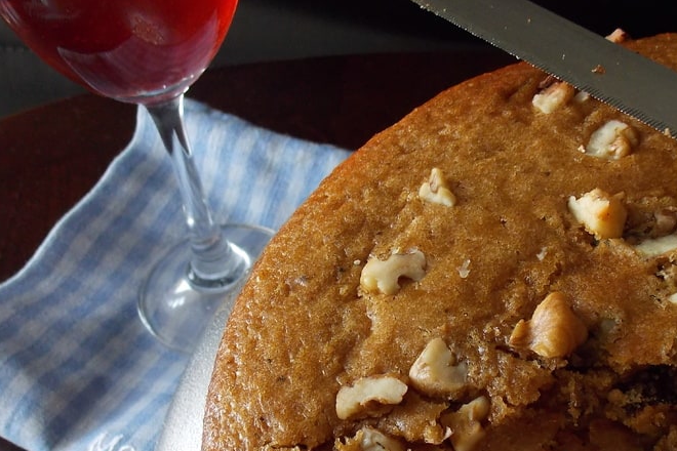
(1) I'd like the real length of the wine glass stem, please. [centimetres]
Solution: 7.1
(2) gripper aperture needed for the wine glass stem, in centimetres?
Solution: 0.8
(3) What's the camera's distance to the wine glass base, in centimetres?
Solution: 57.2
